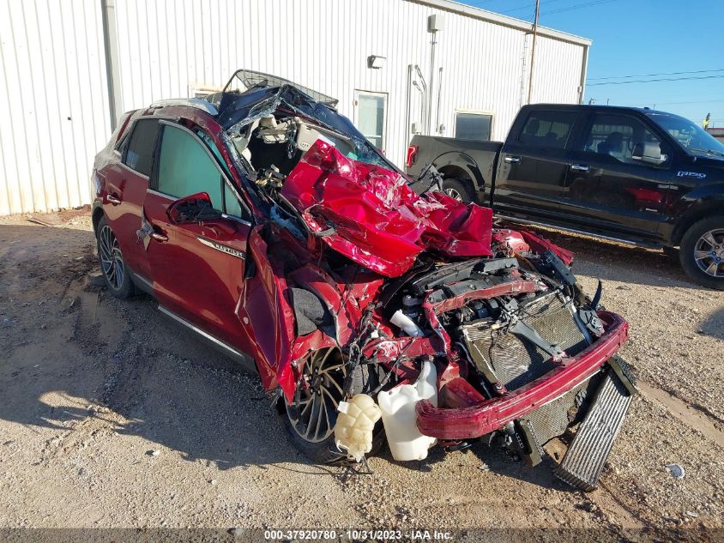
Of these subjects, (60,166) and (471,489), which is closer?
(471,489)

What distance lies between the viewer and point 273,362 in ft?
8.98

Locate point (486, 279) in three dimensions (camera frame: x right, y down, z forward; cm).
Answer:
(72, 4, 304)

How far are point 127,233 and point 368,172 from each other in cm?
239

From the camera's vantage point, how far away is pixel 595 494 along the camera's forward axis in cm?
272

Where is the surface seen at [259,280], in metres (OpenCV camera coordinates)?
(-0.57, 0.05, 2.96)

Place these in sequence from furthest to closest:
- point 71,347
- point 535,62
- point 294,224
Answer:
point 535,62
point 71,347
point 294,224

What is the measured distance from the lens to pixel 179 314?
3.89 m

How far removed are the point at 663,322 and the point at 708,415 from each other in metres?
1.64

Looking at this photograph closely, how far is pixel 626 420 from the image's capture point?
3364 millimetres

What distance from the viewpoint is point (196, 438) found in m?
3.17

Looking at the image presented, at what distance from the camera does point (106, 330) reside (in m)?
4.64

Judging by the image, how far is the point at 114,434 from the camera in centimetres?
323

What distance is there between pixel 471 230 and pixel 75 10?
8.59m

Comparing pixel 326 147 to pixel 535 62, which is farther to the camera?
pixel 535 62

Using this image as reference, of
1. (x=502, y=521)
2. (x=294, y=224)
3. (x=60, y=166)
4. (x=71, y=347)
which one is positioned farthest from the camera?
(x=60, y=166)

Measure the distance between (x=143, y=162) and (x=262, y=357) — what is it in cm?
236

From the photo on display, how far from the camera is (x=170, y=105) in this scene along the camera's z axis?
4.27m

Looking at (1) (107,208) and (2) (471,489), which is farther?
(1) (107,208)

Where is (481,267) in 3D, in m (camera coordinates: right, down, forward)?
(0.70, -0.03, 3.11)

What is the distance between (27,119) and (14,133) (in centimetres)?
31

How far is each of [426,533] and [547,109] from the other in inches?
260

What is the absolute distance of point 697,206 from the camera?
6083 mm
